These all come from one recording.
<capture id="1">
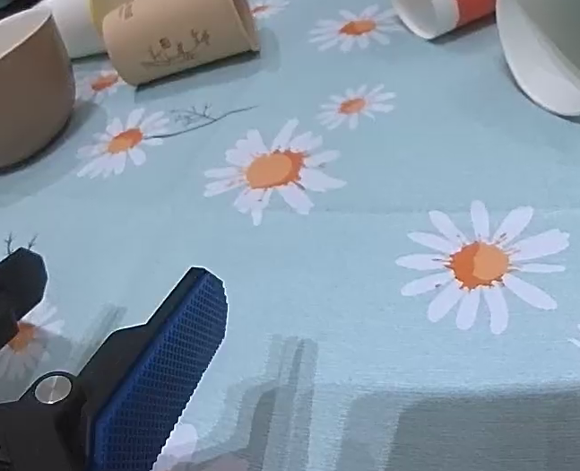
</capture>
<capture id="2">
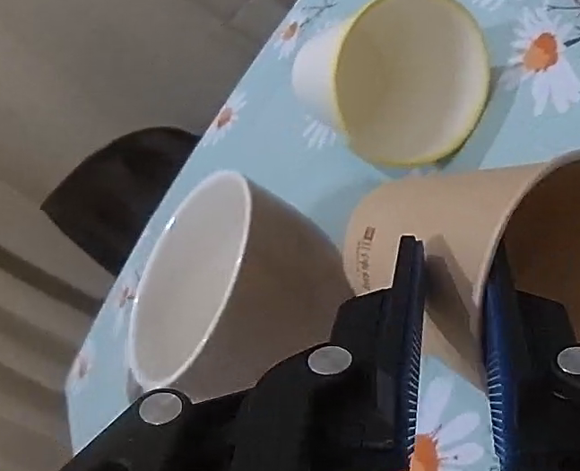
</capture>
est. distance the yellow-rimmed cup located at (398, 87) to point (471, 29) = 44 mm
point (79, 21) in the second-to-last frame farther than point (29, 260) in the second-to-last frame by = 207 mm
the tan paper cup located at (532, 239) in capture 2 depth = 160 mm
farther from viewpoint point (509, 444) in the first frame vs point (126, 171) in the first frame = point (126, 171) in the first frame
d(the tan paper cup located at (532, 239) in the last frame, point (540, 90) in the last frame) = 83 mm
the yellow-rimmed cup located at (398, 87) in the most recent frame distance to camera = 218 mm
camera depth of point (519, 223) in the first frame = 179 mm
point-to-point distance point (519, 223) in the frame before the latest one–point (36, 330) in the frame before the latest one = 193 mm
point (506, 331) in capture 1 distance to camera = 153 mm
